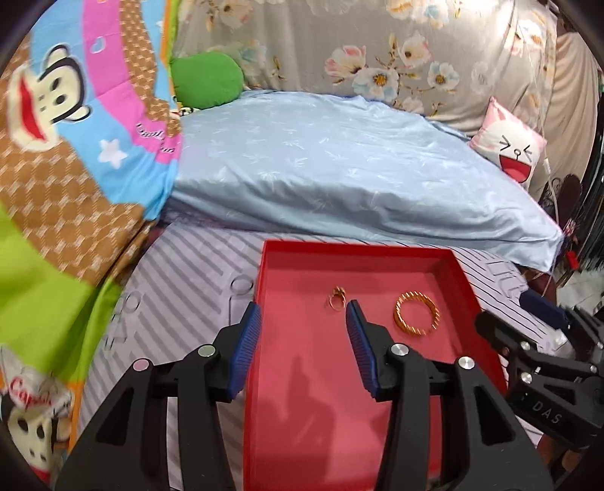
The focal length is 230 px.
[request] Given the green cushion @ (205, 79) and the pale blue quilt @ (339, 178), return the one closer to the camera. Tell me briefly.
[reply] That would be the pale blue quilt.
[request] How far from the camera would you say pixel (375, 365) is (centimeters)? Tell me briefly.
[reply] I'd estimate 7.1 cm.
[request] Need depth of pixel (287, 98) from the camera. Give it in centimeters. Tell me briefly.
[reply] About 82.6 cm from the camera.
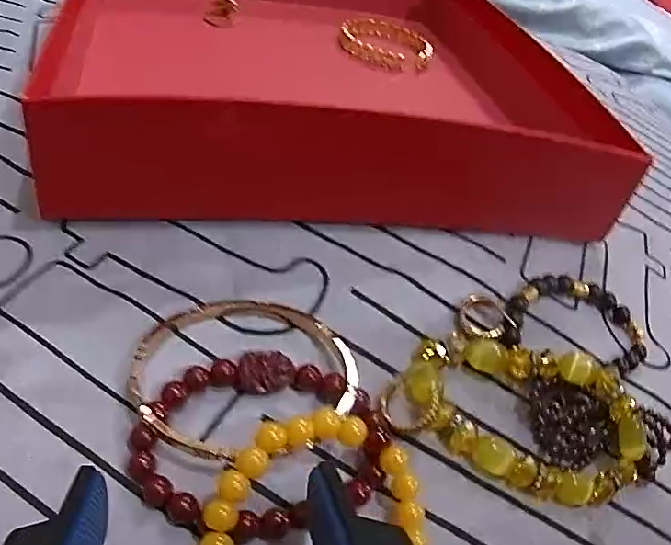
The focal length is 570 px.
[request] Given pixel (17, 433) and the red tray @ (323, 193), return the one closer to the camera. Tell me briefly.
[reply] That would be pixel (17, 433).
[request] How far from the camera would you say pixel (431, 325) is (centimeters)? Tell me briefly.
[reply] I'd estimate 18.7 cm.
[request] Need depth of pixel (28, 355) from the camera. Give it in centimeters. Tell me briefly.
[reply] About 14.1 cm from the camera.
